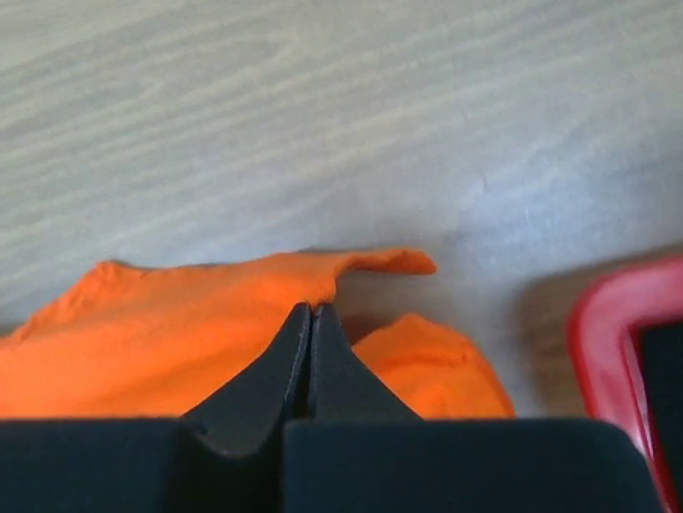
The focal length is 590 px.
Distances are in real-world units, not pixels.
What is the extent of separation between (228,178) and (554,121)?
0.482 feet

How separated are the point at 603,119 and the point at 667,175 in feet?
0.11

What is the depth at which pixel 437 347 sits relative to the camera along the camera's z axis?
23.5 centimetres

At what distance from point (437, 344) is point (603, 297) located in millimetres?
77

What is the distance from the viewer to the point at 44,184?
0.29m

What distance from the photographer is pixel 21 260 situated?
0.29 m

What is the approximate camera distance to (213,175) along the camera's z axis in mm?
275

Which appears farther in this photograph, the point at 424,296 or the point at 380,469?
the point at 424,296

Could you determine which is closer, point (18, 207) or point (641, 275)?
point (641, 275)

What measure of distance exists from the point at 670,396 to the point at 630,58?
0.462ft

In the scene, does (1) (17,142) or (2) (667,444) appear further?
(1) (17,142)

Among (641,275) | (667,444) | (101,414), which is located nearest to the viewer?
(641,275)

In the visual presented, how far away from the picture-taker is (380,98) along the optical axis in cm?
26.4

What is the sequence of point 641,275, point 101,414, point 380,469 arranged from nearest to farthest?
point 380,469 < point 641,275 < point 101,414

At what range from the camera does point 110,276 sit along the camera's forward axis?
0.909 ft

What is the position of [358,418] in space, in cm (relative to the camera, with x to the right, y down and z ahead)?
(0.2, 2.2, 8.1)

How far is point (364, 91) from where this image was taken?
0.27 meters

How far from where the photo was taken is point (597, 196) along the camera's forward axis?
0.821 ft

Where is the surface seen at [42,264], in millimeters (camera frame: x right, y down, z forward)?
(-146, 4, 287)

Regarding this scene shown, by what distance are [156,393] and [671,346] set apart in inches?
8.58

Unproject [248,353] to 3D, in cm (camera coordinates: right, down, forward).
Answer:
(-4.0, 4.1, 25.2)

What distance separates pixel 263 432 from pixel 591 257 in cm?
21.1

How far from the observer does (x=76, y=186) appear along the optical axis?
285 millimetres
